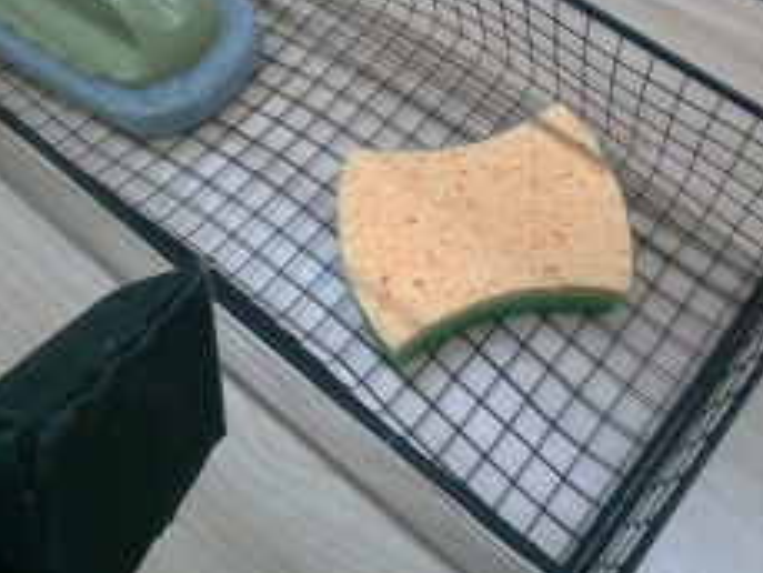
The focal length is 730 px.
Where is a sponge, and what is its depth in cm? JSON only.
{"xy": [488, 228], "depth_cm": 25.2}
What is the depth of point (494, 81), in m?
0.308
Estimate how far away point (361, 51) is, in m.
0.324
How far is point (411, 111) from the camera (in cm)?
31.0
